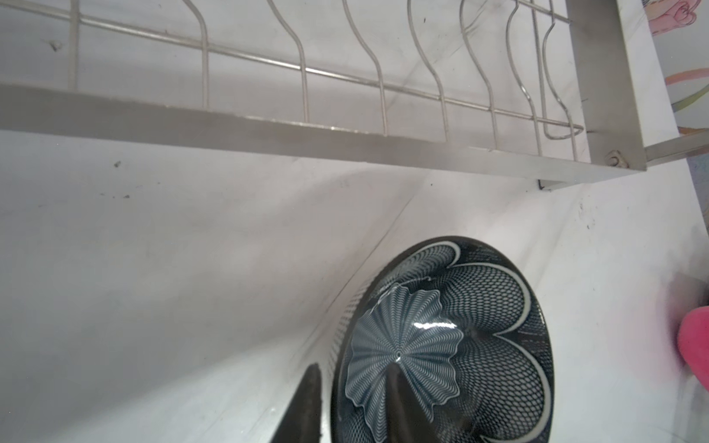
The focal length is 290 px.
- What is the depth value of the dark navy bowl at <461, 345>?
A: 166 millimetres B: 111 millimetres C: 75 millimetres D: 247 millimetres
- A
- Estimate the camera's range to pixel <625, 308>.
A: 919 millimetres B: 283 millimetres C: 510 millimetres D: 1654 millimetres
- B
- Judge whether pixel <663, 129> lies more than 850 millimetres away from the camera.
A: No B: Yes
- A
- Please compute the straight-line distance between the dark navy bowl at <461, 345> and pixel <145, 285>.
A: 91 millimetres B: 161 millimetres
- B
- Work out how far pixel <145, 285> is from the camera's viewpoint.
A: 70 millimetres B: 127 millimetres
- B
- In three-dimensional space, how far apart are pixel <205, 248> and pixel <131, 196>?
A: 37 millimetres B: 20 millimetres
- A
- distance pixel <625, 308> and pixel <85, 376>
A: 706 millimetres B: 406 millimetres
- B
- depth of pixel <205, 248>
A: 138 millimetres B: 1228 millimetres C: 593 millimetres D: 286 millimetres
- A
